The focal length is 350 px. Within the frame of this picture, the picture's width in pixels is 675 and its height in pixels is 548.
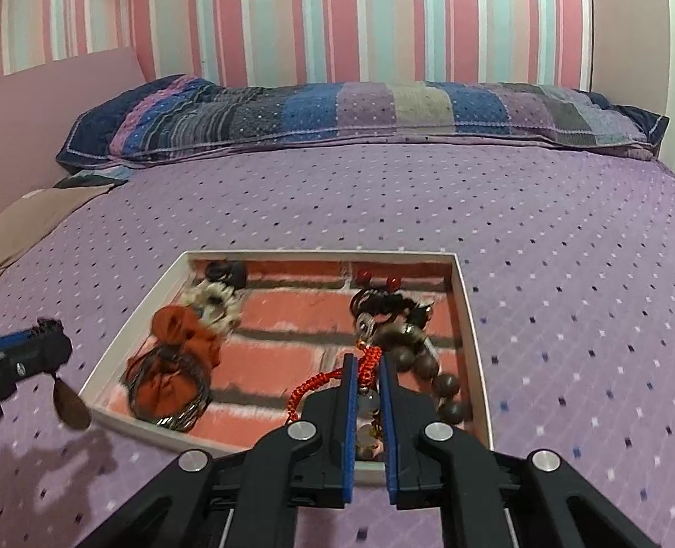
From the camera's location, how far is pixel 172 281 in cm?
38.8

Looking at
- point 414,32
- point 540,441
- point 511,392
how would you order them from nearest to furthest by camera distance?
1. point 540,441
2. point 511,392
3. point 414,32

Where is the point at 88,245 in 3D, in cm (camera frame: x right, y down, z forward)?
(-49.3, -5.8, 55.9)

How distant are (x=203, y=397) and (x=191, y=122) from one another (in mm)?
1015

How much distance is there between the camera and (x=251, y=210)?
0.584 meters

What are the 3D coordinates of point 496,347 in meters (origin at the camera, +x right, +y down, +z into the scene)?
(0.144, 0.068, 0.291)

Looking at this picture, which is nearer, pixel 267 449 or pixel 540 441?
pixel 267 449

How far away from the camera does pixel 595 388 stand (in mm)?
230

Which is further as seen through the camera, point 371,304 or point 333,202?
point 333,202

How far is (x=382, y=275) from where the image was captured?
38.6 centimetres

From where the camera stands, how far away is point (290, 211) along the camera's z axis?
1.836ft

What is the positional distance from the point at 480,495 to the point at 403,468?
0.057ft

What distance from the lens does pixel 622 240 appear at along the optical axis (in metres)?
0.410

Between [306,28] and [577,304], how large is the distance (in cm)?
154.0

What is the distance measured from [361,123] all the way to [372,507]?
0.906 metres

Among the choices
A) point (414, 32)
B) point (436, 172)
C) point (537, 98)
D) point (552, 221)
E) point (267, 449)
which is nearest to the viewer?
point (267, 449)

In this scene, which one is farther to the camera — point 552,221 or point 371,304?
point 552,221

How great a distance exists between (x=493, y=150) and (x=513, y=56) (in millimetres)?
833

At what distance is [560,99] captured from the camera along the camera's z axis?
3.053 feet

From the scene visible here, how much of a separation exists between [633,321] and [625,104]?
1.279 meters

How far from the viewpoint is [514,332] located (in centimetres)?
30.3

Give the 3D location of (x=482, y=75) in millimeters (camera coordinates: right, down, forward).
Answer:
(632, -898, 1280)

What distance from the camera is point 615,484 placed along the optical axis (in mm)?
155
